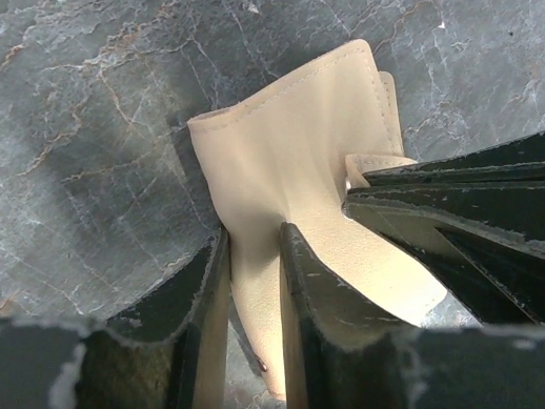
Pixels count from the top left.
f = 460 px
Query: What is the projected distance from the fingertips to the beige card holder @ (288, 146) along the approach direction, in mm? Tell me briefly.
Result: About 17 millimetres, forward only.
Query: Compute the lateral displacement of the beige card holder from the center of the fingertips. [mm] Answer in a sentence.
Result: I'd say 11 millimetres right.
